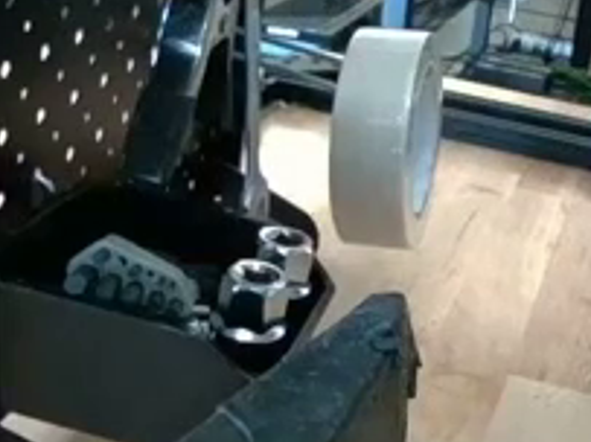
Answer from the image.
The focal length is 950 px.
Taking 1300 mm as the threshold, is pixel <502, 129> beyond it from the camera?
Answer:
No.
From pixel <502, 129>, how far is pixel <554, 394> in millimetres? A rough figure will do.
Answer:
355 mm.
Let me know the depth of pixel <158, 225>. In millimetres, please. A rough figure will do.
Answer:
392 mm.
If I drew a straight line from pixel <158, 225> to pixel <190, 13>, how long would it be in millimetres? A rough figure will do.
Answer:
86 mm.
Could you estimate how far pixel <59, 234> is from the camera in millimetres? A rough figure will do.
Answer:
361 mm.
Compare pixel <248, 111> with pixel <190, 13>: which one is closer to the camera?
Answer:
Pixel <190, 13>.
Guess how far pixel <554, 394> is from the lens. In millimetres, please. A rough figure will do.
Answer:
466 mm.
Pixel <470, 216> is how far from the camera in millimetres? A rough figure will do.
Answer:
648 mm.
